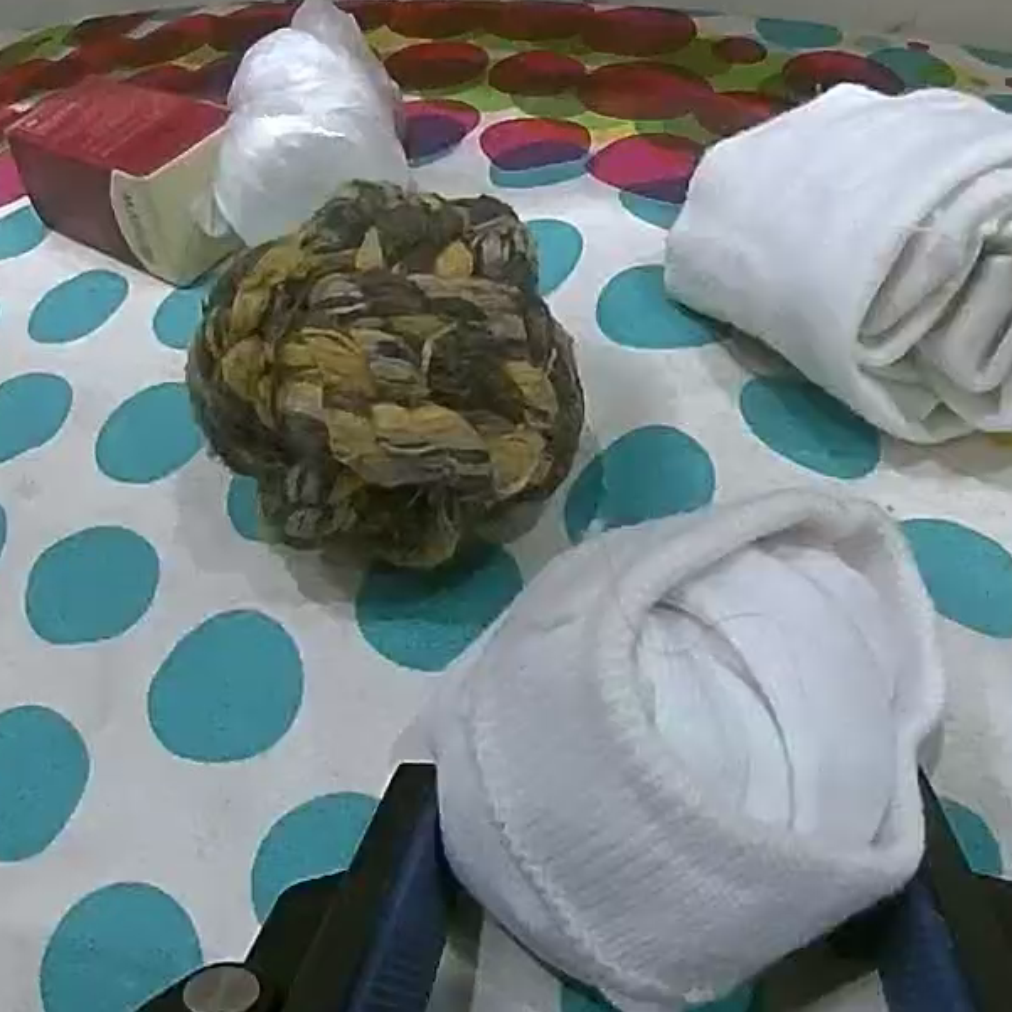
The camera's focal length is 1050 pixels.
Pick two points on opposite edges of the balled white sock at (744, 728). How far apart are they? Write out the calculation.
Physical size ≈ 5.3 cm
Opposite edges: (447, 857), (938, 645)
Size in pixels = √((938 − 447)² + (857 − 645)²) = 535 px
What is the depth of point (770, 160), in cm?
15.9
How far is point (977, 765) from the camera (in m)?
0.131
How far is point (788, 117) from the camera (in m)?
0.165
